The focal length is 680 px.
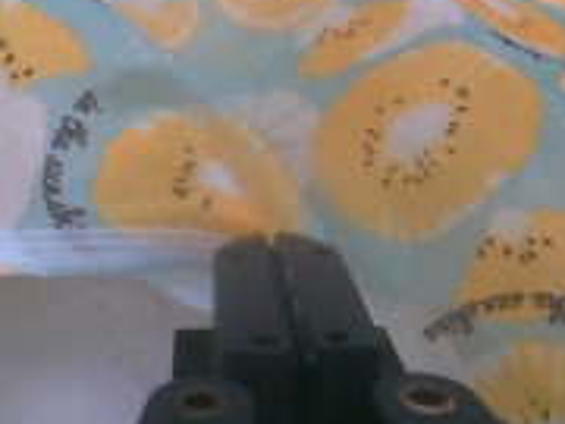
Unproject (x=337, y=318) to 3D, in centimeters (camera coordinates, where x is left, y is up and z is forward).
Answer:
(-0.7, -1.3, 8.4)

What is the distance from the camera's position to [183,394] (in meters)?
0.070

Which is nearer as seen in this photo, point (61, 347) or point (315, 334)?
point (315, 334)

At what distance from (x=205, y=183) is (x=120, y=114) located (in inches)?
1.00

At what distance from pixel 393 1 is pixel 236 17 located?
4.0cm

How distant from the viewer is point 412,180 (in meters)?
0.138

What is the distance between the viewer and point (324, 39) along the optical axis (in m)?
0.168

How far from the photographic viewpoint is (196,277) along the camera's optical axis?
12.0cm

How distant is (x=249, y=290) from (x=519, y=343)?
5.0cm

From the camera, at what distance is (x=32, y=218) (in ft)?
0.419

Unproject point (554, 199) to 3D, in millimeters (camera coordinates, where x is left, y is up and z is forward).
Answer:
(-46, 2, 122)

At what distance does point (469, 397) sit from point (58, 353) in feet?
0.294

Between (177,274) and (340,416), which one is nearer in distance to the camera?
(340,416)

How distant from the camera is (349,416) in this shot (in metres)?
0.078

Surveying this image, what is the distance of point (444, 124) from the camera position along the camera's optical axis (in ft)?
0.462

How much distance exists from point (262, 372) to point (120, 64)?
0.291 feet

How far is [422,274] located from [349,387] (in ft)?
0.176

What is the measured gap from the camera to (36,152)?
0.443 feet

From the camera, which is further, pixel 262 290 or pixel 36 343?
pixel 36 343

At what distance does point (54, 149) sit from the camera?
0.442ft

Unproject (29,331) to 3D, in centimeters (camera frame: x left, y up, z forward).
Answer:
(5.3, -2.5, 13.7)
